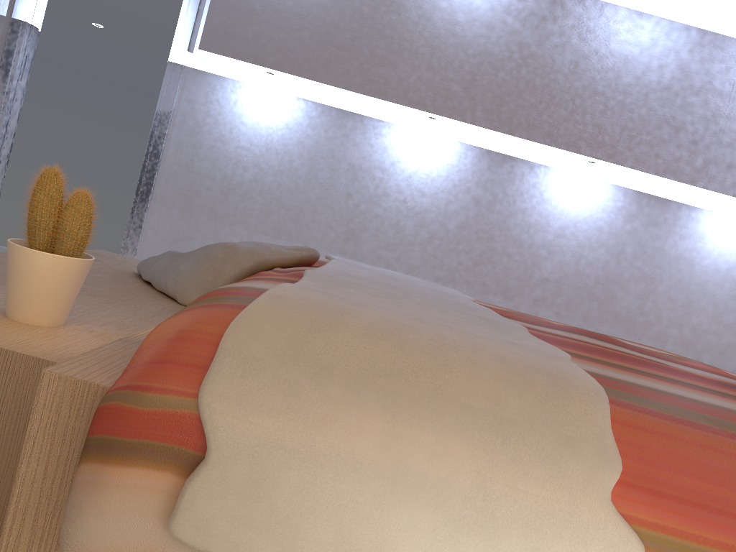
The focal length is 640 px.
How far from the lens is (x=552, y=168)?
375 cm

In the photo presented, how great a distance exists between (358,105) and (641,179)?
5.61 ft

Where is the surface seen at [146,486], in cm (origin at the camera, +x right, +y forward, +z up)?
(-24, 68, -22)

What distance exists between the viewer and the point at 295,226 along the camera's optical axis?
376cm

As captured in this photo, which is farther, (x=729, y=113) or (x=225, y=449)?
(x=729, y=113)

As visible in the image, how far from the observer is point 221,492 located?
0.66 meters

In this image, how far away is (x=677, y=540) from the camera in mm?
697

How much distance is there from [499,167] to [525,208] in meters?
0.29

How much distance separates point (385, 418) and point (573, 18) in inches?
133

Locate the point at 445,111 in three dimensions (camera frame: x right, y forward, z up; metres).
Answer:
(0.43, 3.51, 0.91)

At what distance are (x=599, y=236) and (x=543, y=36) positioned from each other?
3.89ft

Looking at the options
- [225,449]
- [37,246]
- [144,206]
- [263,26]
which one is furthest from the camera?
[144,206]

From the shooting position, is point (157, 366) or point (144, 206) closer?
point (157, 366)

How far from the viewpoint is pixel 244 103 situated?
3.72m

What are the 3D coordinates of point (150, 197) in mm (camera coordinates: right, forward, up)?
(-1277, 3743, 462)

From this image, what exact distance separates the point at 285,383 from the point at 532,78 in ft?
10.5

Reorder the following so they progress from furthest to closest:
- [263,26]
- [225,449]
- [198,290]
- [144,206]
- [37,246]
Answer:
[144,206]
[263,26]
[198,290]
[37,246]
[225,449]

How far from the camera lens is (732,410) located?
3.23 feet

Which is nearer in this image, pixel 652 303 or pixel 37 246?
pixel 37 246

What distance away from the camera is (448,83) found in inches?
138

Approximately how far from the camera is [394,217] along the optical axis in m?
3.76

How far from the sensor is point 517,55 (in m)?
3.49

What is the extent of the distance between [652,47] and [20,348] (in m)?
3.55
